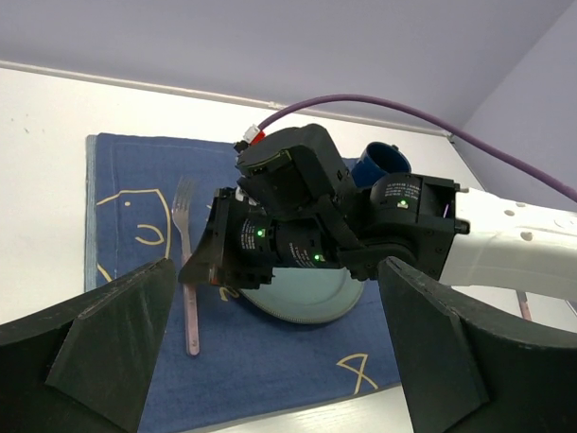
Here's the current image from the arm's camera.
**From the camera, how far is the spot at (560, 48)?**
31.0 inches.

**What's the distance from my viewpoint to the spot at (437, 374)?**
3.6 inches.

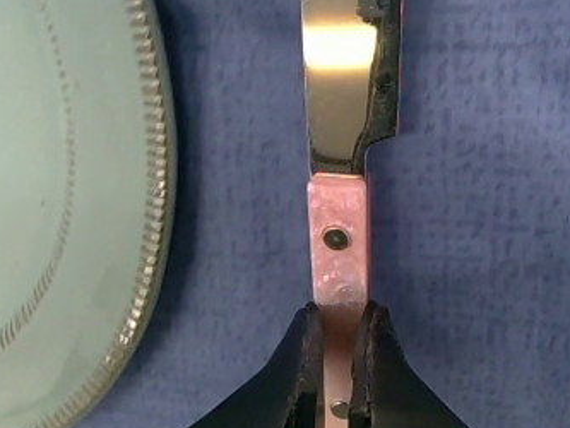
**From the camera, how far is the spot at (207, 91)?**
6.1 inches.

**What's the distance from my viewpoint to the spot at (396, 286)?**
6.2 inches.

